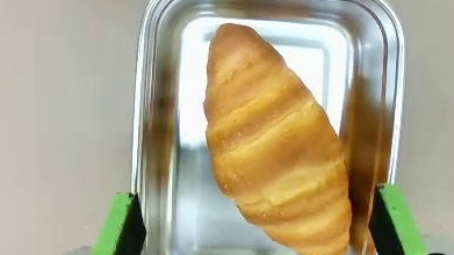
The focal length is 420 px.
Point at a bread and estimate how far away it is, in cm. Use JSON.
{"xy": [273, 140], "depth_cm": 20.2}
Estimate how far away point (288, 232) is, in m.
0.213
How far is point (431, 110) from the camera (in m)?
0.251
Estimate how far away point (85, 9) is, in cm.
23.8
